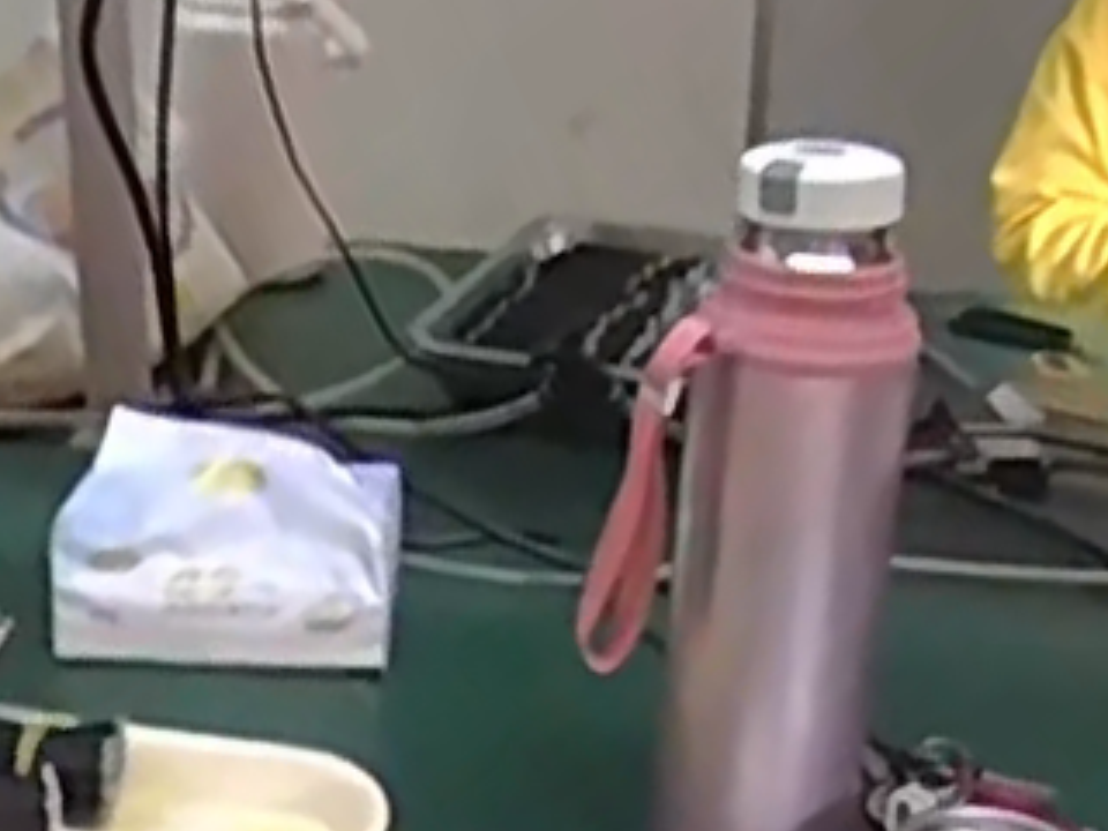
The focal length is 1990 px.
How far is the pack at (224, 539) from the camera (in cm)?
86.3
